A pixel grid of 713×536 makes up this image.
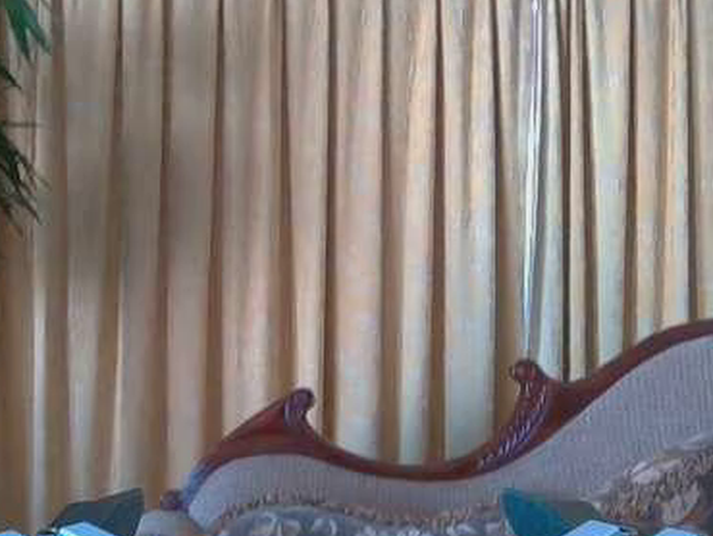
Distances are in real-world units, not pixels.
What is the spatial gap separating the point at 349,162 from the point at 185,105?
0.559 m

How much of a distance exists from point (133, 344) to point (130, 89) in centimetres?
82.1

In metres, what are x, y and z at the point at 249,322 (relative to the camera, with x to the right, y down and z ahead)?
(-0.343, 0.177, 2.404)

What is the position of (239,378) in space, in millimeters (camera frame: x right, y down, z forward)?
(-374, 356, 2397)

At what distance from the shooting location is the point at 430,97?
8.168ft

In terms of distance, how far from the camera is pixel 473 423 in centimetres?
240.6

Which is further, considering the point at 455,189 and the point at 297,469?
the point at 455,189

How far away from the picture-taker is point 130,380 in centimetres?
238.2

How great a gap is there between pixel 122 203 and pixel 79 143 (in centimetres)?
23.8

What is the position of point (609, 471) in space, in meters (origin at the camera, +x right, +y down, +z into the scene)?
(0.583, 0.471, 1.774)

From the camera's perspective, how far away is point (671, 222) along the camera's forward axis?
2.536 m

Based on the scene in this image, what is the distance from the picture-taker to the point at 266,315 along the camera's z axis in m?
2.406

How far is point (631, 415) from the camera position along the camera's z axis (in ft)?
6.110

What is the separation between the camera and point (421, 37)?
8.224 feet

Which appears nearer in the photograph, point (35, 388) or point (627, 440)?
point (627, 440)

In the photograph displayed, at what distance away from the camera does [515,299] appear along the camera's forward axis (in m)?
2.447

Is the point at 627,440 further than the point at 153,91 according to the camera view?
No

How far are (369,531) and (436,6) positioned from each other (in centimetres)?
168.3

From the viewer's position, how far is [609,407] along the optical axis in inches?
74.34

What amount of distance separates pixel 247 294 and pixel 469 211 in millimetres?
748

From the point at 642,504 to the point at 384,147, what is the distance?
4.357 ft
